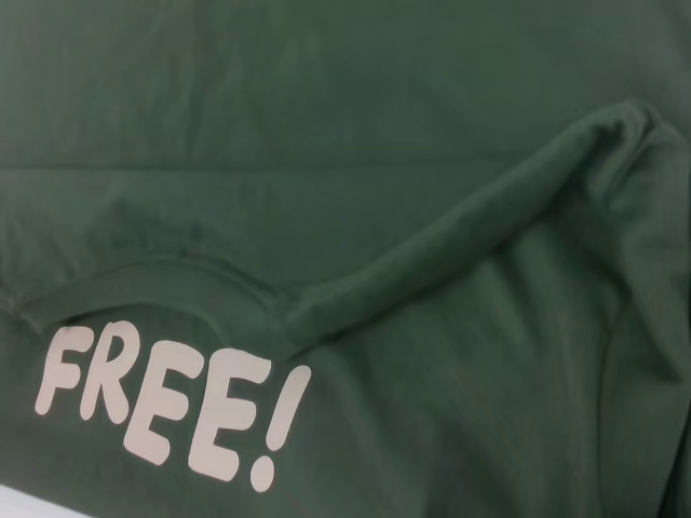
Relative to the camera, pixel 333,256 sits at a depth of 281 millimetres.
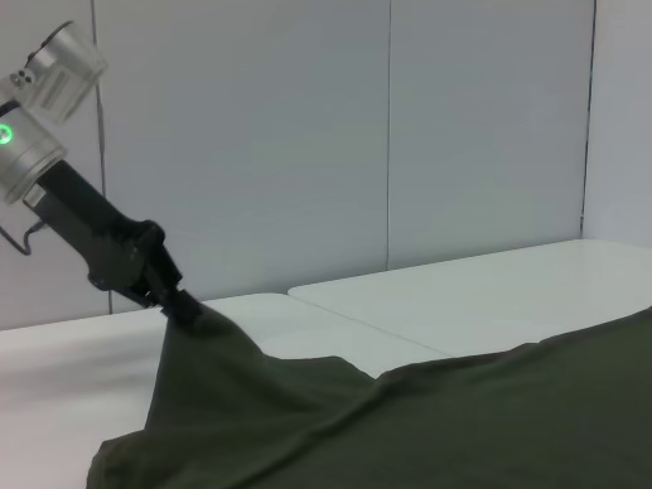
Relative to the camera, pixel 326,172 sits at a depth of 1016 millimetres.
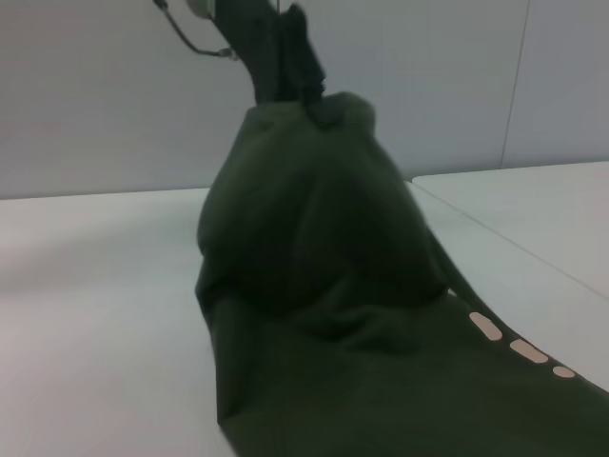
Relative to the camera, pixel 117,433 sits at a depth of 366 millimetres.
